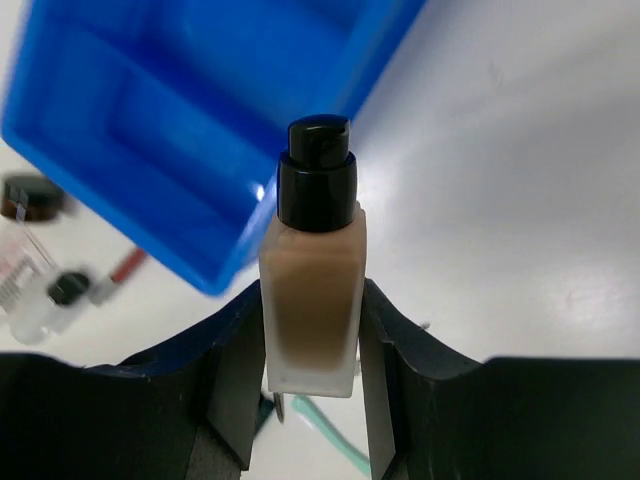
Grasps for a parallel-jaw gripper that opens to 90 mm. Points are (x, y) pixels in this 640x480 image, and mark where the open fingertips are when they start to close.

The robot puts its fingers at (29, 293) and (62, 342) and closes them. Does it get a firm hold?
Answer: Yes

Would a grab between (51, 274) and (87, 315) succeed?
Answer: Yes

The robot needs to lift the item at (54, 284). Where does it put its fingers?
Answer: [[40, 287], [68, 328]]

